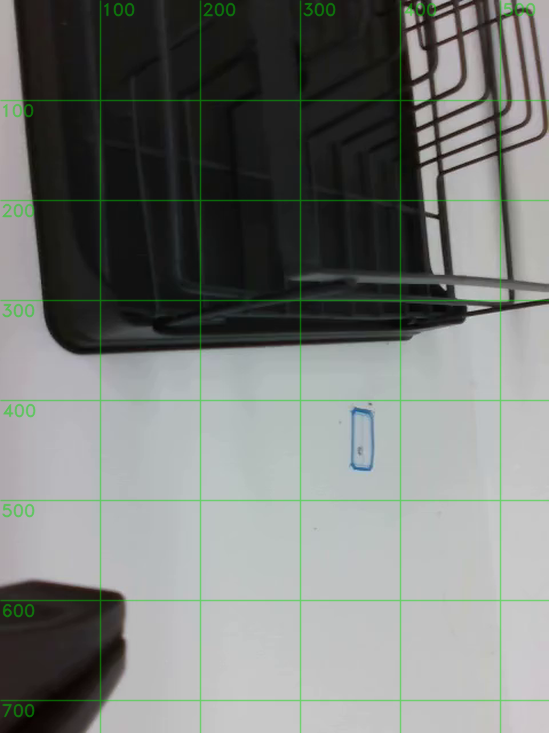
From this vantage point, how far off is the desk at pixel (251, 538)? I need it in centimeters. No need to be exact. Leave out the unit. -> 35
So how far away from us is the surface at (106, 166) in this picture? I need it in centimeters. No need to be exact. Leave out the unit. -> 26
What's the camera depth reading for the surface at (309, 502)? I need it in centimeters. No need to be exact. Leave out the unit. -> 38
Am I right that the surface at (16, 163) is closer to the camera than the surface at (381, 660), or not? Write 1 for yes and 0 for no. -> 1
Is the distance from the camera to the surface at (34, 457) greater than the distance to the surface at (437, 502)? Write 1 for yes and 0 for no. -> 0
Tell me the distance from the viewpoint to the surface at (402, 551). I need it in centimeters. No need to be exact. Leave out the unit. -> 45
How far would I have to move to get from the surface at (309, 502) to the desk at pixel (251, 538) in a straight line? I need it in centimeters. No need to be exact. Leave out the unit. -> 5
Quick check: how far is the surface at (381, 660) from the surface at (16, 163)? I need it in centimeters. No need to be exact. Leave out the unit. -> 34
